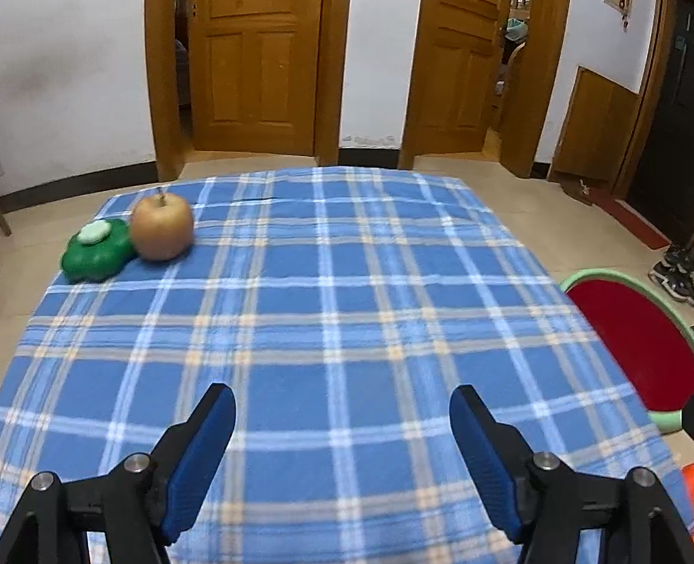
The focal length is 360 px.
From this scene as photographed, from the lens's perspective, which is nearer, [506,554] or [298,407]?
[506,554]

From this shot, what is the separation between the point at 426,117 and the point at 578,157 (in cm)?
118.2

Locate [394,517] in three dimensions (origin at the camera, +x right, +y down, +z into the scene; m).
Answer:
(0.027, 0.132, 0.172)

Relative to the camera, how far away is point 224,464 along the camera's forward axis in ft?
0.62

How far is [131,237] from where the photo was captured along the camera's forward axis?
0.30 m

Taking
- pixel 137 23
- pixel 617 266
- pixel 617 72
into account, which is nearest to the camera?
pixel 137 23

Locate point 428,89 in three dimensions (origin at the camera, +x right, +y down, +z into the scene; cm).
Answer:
(50.5, -119.5, 198.3)

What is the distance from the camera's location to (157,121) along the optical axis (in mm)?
1541

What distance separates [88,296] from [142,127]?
1.68 metres

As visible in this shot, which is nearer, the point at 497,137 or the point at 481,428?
the point at 481,428

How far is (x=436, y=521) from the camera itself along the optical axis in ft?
0.56

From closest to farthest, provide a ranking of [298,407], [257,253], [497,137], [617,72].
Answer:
[298,407] < [257,253] < [617,72] < [497,137]

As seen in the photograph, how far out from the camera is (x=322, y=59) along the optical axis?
1.63 meters

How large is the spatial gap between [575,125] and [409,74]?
4.189 feet

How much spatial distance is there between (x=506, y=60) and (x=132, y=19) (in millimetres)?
2987

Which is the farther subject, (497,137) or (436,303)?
(497,137)

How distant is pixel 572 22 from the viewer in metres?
1.49

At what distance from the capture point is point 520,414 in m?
0.23

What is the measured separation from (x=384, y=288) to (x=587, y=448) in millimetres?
223

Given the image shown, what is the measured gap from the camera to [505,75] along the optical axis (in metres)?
2.63

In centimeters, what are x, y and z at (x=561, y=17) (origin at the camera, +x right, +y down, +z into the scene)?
(129.3, -161.6, 146.0)

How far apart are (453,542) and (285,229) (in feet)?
1.09

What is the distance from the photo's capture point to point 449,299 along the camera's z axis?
1.058 ft
